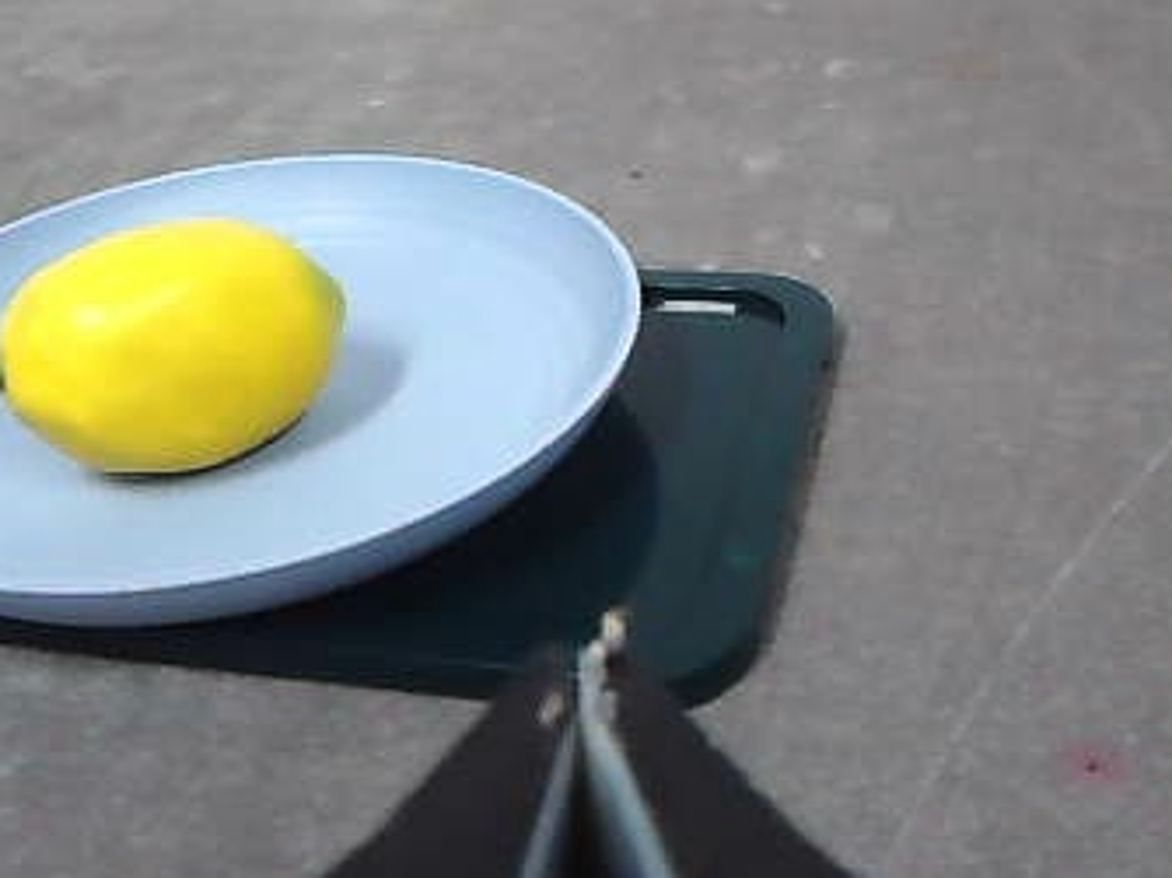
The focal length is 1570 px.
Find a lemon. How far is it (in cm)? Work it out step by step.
Pixel: (159, 351)
Opposite edges: (166, 225), (166, 470)
Apparent size = 470 - 225 = 245 px
Physical size ≈ 5.5 cm
Distance from the camera = focal length × physical size / apparent size = 1570 × 5.5 / 245 = 35.2 cm
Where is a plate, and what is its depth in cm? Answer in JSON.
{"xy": [488, 292], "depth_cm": 41.5}
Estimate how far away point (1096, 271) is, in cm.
42.9
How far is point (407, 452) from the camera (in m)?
0.366
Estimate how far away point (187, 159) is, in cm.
55.2
